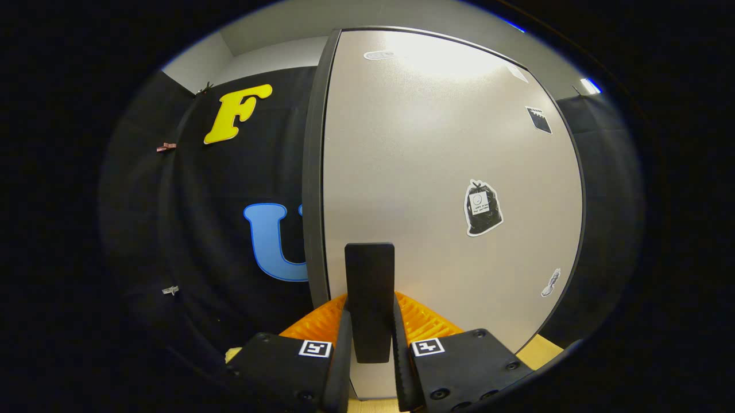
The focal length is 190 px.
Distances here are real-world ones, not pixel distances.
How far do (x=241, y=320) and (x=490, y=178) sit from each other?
0.878 m

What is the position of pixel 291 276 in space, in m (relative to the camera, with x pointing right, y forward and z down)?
(-0.256, 0.530, 0.227)

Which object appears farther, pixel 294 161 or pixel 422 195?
pixel 294 161

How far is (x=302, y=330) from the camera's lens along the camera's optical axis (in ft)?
0.256

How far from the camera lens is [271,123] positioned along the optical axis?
1.726 feet

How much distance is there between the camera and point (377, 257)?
0.349 ft

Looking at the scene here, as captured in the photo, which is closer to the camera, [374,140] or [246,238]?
[374,140]

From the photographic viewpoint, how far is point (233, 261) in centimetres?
49.2

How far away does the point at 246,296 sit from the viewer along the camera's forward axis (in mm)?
495

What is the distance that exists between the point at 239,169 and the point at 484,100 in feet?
2.230

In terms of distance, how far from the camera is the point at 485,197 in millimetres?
145

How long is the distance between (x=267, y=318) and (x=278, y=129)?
2.545 feet

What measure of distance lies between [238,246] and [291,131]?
482 millimetres

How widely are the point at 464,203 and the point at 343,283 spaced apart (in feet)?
0.424

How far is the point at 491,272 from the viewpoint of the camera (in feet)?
0.487

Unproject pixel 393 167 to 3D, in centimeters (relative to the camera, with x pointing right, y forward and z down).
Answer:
(1.7, 14.4, -4.2)

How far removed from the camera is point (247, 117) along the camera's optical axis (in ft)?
1.655

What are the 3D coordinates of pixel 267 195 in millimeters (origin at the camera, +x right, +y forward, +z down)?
(-333, 529, -66)

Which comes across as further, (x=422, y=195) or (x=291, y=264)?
(x=291, y=264)

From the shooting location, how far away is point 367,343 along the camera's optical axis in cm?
10.4

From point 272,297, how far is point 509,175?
70.2 cm
